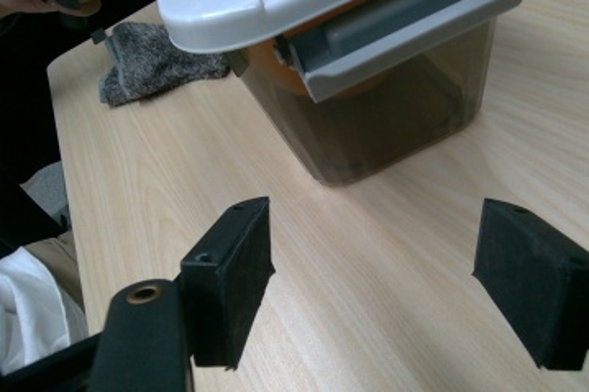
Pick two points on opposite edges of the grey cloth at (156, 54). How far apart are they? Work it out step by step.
Real size: about 6.3 cm
Opposite edges: (149, 25), (166, 89)
Apparent size = sqrt((166 - 149)^2 + (89 - 25)^2) = 66 px
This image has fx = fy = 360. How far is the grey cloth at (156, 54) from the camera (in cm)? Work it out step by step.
Depth = focal length * real size / apparent size = 360 * 6.3 / 66 = 34.4 cm
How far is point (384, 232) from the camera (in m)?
0.209
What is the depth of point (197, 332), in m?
0.071
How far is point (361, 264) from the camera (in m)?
0.201
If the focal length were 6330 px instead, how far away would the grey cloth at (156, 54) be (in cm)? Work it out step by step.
Depth = focal length * real size / apparent size = 6330 * 6.3 / 66 = 604.2 cm
